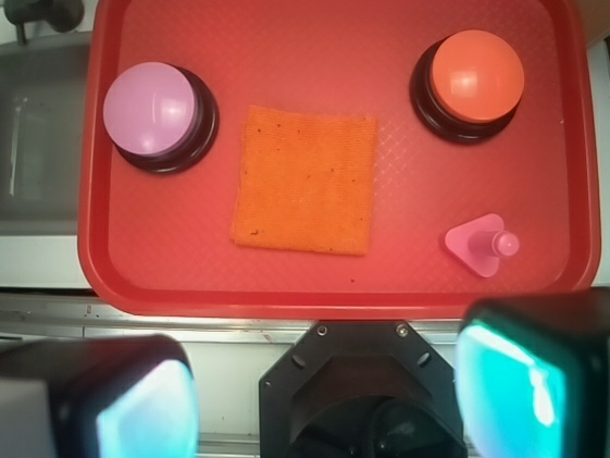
To get the smaller orange button located at (x=474, y=75) over to the pink button located at (x=151, y=108), would it have to go right or left in the image? Return JSON.
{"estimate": "left"}

Which lateral direction should the hot-pink plastic bolt located at (x=484, y=245) be displaced in so that it is horizontally centred in the frame, the camera remaining stationary? Return JSON.
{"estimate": "left"}

To bring the tray located at (x=326, y=287) to the hot-pink plastic bolt located at (x=484, y=245), is the motion to the right or to the left in the image? Return JSON.
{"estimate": "right"}

